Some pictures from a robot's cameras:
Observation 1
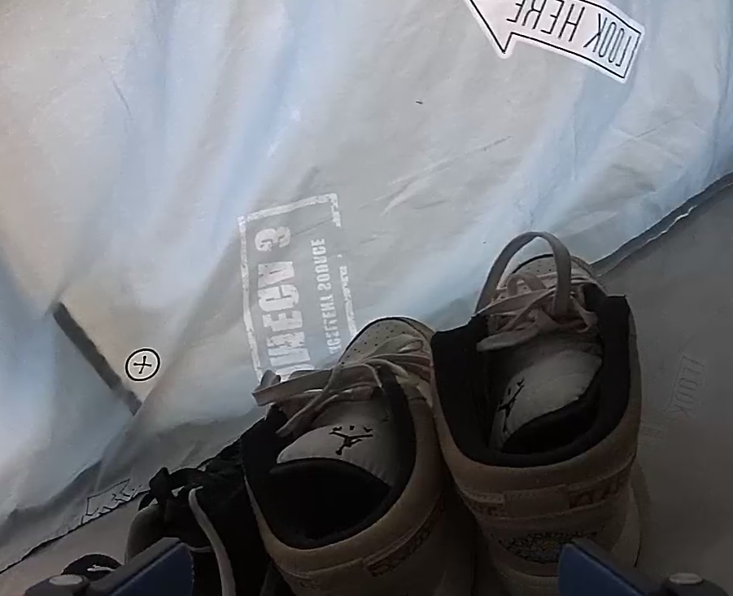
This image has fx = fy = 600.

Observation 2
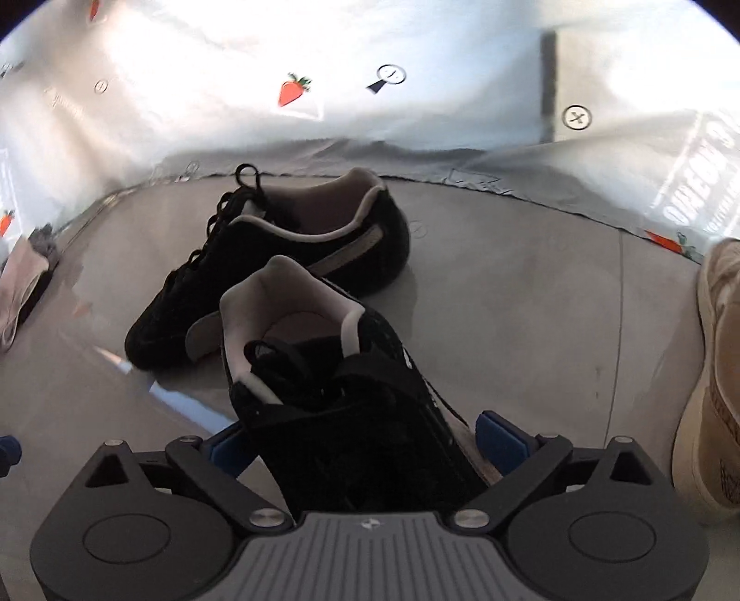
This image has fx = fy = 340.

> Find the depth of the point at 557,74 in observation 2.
Close to 20.7 centimeters.
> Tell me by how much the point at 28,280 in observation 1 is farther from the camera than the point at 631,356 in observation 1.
The point at 28,280 in observation 1 sits 17.8 centimeters further back.
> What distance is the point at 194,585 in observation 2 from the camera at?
Its depth is about 3.6 centimeters.
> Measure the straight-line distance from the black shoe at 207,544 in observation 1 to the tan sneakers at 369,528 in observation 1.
Looks like 8.1 centimeters.
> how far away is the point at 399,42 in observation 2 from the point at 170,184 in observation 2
Roughly 46.5 centimeters.
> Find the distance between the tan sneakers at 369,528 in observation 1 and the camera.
Approximately 22.7 centimeters.
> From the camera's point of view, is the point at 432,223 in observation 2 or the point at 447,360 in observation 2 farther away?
It would be the point at 432,223 in observation 2.
